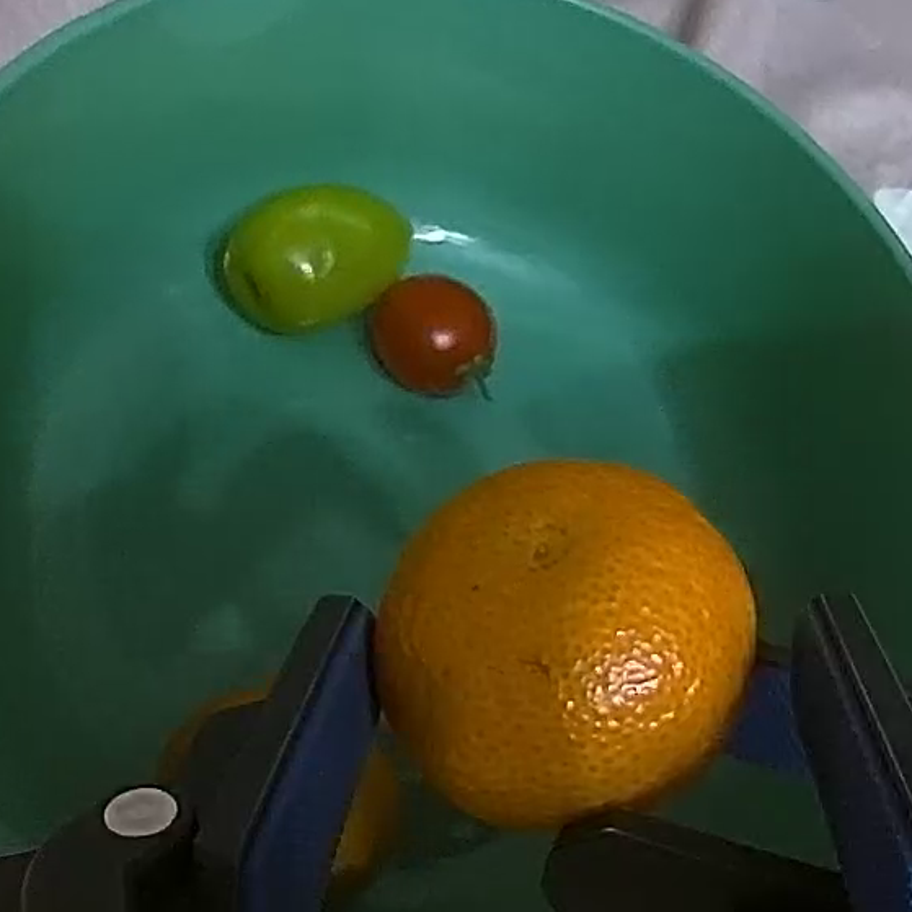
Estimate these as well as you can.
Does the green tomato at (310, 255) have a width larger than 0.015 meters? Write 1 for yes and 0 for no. 1
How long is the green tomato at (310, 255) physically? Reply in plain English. Maybe 0.046 meters.
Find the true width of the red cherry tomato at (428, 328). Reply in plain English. Probably around 0.029 meters.
